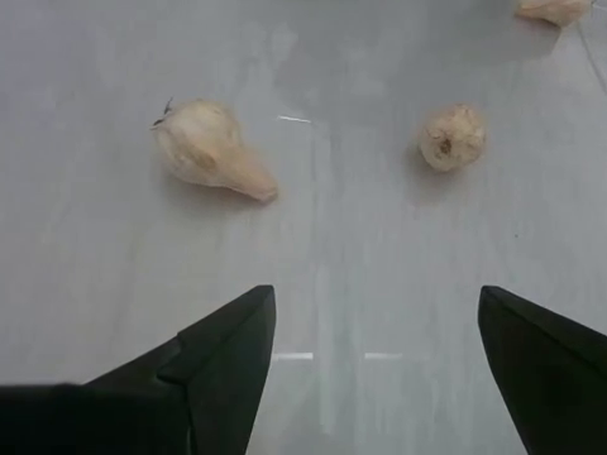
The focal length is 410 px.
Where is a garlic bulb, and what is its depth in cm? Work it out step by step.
Location: (208, 157)
Edges: (178, 177), (240, 138)
Apparent span = √((240 - 178)² + (177 - 138)²) = 73 px
Physical span ≈ 3.6 cm
Depth = focal length × physical span / apparent span = 410 × 3.6 / 73 = 20.2 cm
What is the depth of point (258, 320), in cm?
9.0
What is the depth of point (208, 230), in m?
0.211
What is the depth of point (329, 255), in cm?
22.3
